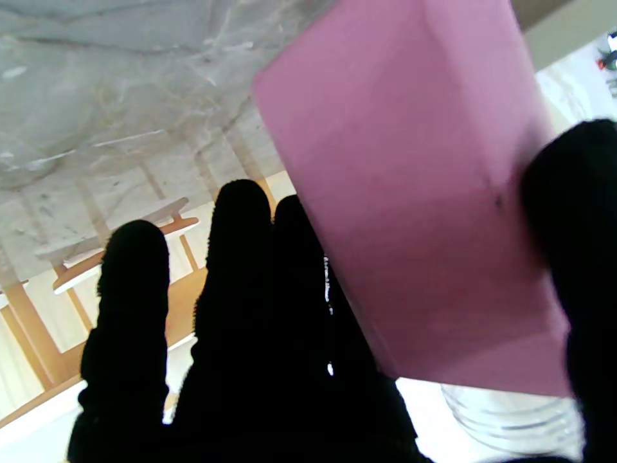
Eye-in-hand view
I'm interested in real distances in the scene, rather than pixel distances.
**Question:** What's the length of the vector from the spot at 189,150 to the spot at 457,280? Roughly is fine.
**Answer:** ~17 centimetres

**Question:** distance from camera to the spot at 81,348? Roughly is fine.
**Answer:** ~32 centimetres

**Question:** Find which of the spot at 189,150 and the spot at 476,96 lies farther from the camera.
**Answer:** the spot at 189,150

